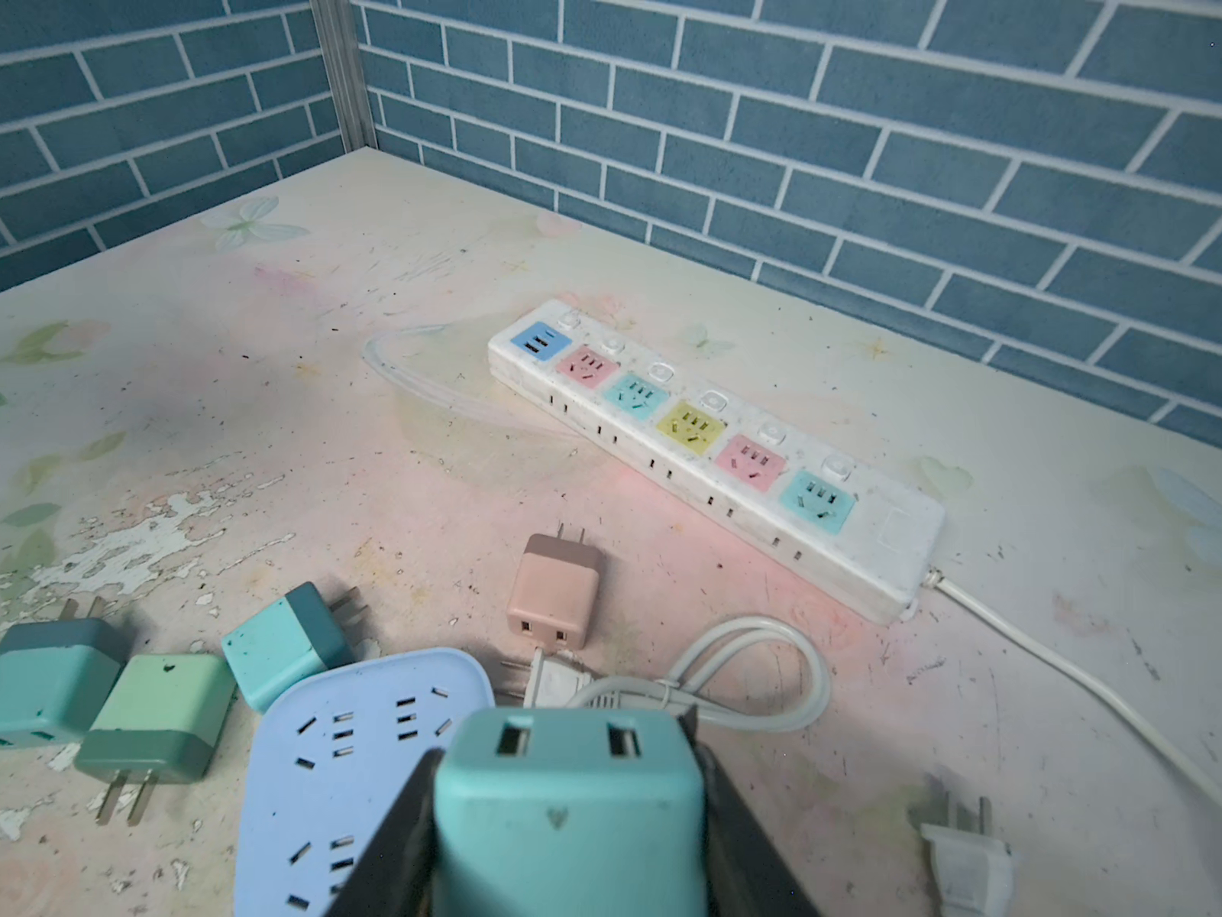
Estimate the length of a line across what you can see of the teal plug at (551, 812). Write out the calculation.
Real size: about 3.8 cm
Edges: (434, 812), (703, 812)
Size in the image = 703 - 434 = 269 px
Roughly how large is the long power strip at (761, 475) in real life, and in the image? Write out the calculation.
Real size: about 30.3 cm
Edges: (511, 325), (925, 574)
Size in the image = sqrt((925 - 511)^2 + (574 - 325)^2) = 483 px
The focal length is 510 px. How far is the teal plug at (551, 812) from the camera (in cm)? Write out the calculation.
Depth = focal length * real size / size in the image = 510 * 3.8 / 269 = 7.2 cm
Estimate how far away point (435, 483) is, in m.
0.339
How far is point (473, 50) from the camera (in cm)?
57.5
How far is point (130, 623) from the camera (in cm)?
26.9
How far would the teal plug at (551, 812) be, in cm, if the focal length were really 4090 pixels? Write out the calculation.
Depth = focal length * real size / size in the image = 4090 * 3.8 / 269 = 57.8 cm
